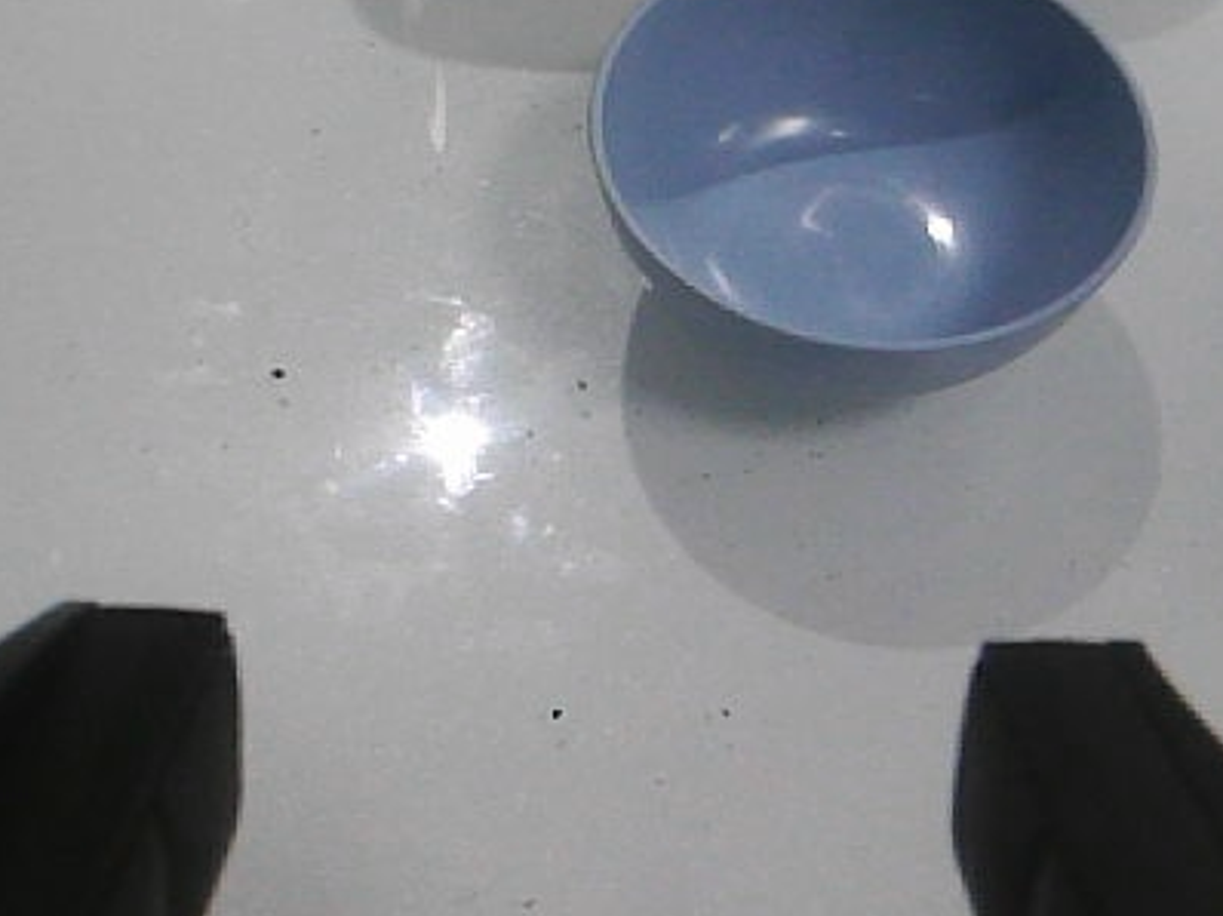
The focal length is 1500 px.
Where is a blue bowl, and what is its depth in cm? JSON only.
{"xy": [861, 139], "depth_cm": 42.5}
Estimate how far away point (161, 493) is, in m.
0.37
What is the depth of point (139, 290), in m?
0.40
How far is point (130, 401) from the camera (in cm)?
38.5
